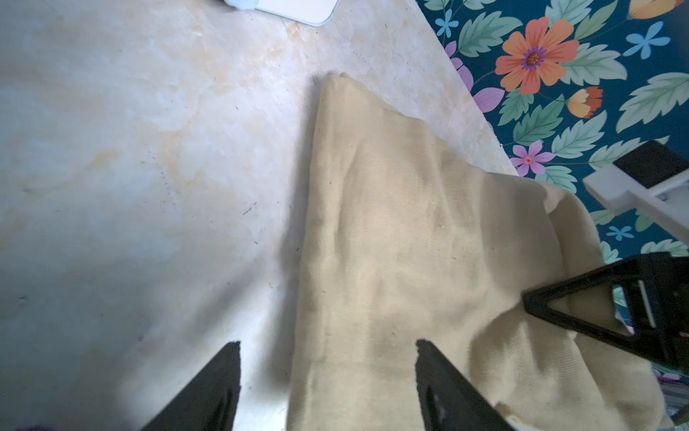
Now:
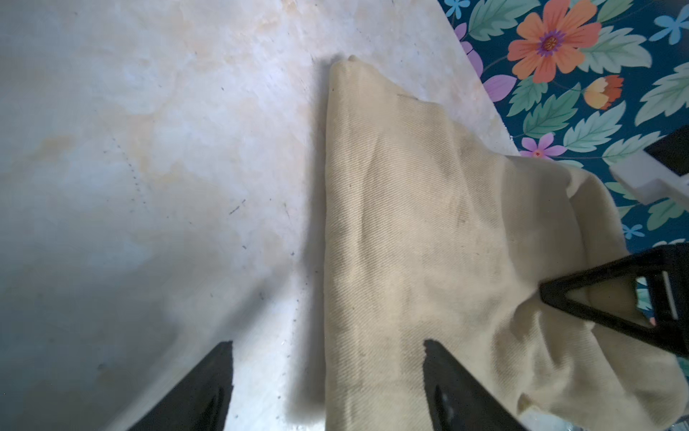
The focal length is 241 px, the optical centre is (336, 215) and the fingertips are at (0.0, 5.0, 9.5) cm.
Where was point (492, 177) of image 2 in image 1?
[470, 187]
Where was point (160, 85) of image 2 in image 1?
[186, 106]
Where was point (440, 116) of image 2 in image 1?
[422, 130]
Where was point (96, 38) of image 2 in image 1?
[135, 70]
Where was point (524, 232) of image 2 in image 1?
[504, 242]
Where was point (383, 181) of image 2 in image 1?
[361, 181]
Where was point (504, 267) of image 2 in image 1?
[481, 272]
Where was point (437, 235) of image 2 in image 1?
[414, 237]
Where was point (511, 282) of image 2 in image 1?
[488, 288]
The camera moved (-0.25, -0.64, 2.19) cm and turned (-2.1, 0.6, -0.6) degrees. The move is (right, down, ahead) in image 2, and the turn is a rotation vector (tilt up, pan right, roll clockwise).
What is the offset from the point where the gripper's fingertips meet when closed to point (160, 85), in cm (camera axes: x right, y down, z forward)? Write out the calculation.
Same point in image 1: (186, 106)
Lens distortion: small
With the camera's turn undone = (186, 106) rotated by (2.1, -0.6, 0.6) degrees = (181, 93)
Disparity in x = 181 - 160 = 21 px
Pixels from centre = 181 - 336 = -155 px
Depth = (focal length · move right - pixels from centre · move ahead) / disparity = (241 · (-0.25) - (-155) · 2.19) / 21 = (-60.25 - (-339.45)) / 21 = 279.2 / 21 = 13.3 cm
Right of the camera ≈ -9.7 cm
Down from the camera ≈ -6.8 cm
From the fingertips = (right, down, depth) - fingertips = (-9.7, -6.8, 13.3) - (0.0, 5.0, 9.5) = (-9.7, -11.8, 3.8) cm
If I closed now, would that point be between the fingertips? no
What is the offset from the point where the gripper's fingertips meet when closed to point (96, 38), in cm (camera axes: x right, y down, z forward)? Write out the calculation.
Same point in image 1: (135, 70)
Lens distortion: small
With the camera's turn undone = (135, 70) rotated by (2.1, -0.6, 0.6) degrees = (127, 54)
Disparity in x = 127 - 96 = 31 px
Pixels from centre = 127 - 336 = -209 px
Depth = (focal length · move right - pixels from centre · move ahead) / disparity = (241 · (-0.25) - (-209) · 2.19) / 31 = (-60.25 - (-457.71)) / 31 = 397.46 / 31 = 12.8 cm
Right of the camera ≈ -12.8 cm
Down from the camera ≈ -8.9 cm
From the fingertips = (right, down, depth) - fingertips = (-12.8, -8.9, 12.8) - (0.0, 5.0, 9.5) = (-12.8, -13.9, 3.3) cm
If I closed now, would that point be between the fingertips? no
